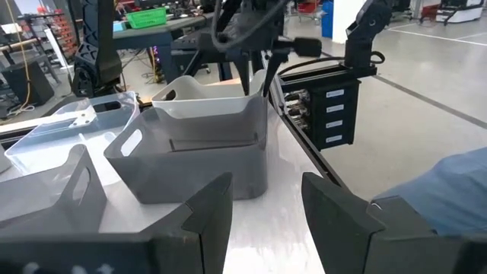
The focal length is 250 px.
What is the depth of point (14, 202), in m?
0.306
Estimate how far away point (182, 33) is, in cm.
92.5
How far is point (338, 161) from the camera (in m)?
1.535
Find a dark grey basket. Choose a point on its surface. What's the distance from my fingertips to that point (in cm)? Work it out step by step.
Where the fingertips would meet: pixel (268, 182), depth ≈ 11.0 cm
Dark grey basket: pixel (193, 158), depth ≈ 27.3 cm
Forward = object depth - fingertip depth = 27.3 - 11.0 = 16.3 cm
Right of the fingertips ≈ -6.8 cm
Down from the fingertips ≈ 0.2 cm
Distance = sqrt(forward^2 + right^2 + down^2) = sqrt(16.3^2 + (-6.8)^2 + 0.2^2) = 17.7 cm
